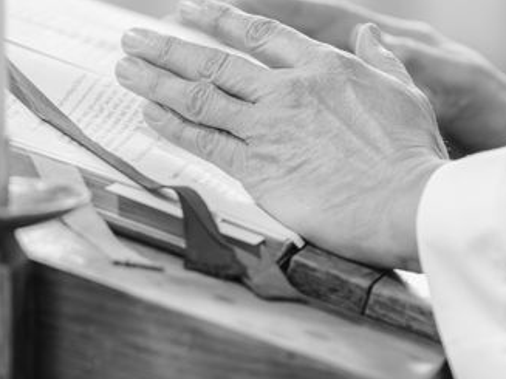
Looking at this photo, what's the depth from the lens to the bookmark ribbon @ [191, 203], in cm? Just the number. 115.5
